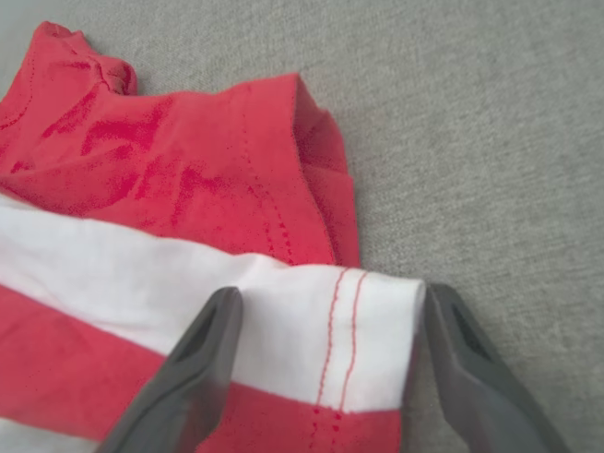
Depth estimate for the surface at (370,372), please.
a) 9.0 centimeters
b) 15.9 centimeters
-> a)
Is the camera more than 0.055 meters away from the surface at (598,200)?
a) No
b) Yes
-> b)
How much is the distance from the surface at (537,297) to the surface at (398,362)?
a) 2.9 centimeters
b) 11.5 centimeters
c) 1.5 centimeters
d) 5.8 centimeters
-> a)
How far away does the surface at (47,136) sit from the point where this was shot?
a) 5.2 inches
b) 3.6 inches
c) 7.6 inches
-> c)
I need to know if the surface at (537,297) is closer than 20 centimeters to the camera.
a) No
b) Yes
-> b)
